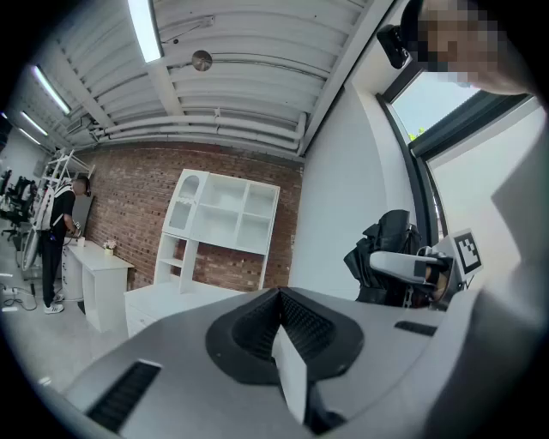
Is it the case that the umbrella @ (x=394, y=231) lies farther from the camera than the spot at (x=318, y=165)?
Nope.
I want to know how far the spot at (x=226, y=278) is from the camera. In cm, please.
The camera is separated from the spot at (x=226, y=278) by 125.6 centimetres.
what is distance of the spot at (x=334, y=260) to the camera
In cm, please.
In camera coordinates, the spot at (x=334, y=260) has a depth of 70.6 centimetres.
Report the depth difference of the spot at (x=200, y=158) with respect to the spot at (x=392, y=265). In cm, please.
Along the depth axis, the spot at (x=200, y=158) lies beyond the spot at (x=392, y=265) by 136.2 centimetres.
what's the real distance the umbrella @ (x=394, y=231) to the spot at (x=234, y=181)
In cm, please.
The distance from the umbrella @ (x=394, y=231) to the spot at (x=234, y=181) is 127.6 centimetres.
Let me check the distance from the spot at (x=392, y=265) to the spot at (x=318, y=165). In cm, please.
The spot at (x=392, y=265) and the spot at (x=318, y=165) are 127.9 centimetres apart.
